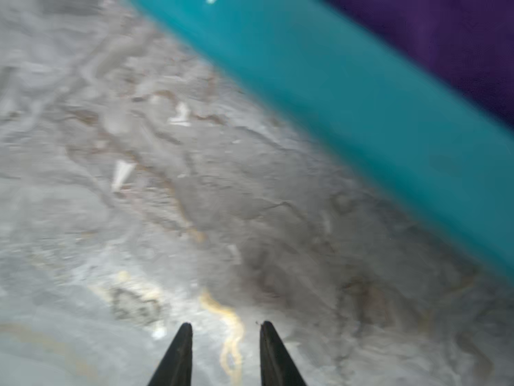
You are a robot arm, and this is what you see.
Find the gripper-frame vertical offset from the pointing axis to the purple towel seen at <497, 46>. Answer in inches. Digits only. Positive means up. 4.0
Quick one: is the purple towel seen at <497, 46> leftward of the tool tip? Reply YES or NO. NO.
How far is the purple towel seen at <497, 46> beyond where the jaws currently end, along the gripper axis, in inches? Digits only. 3.1
